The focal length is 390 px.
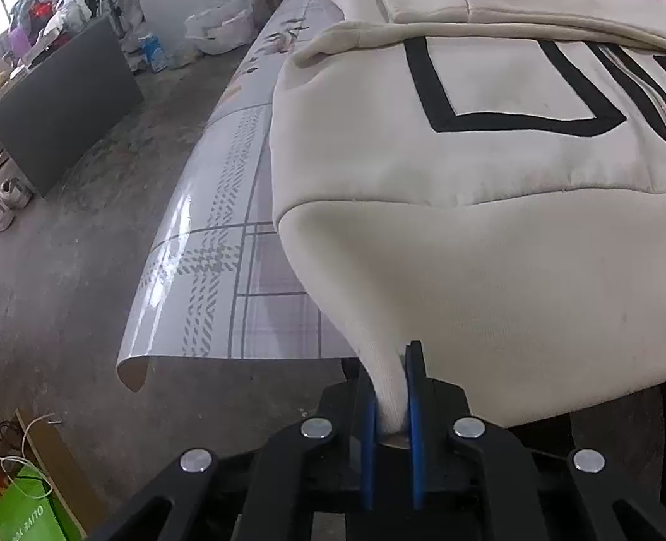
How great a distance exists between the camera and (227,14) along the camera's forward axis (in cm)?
133.1

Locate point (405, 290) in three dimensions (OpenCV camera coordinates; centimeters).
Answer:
(2.4, 0.6, 12.6)

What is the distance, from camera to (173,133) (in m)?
1.110

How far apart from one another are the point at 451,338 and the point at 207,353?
0.295 feet

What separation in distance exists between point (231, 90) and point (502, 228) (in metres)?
0.216

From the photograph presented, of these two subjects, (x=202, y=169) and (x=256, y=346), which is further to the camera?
(x=202, y=169)

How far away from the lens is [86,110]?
1.098 m

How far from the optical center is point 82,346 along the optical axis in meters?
0.746

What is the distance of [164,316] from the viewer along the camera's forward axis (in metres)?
0.155

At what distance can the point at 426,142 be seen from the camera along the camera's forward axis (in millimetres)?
172

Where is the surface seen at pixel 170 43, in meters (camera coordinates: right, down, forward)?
(-0.761, -0.977, 1.402)

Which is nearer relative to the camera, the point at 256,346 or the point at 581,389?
the point at 581,389

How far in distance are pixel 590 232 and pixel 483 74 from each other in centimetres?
13.3

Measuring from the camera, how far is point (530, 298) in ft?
0.405

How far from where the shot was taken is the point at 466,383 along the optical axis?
0.380 feet

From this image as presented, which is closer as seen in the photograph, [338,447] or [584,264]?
[338,447]

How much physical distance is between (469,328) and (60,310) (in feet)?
3.357
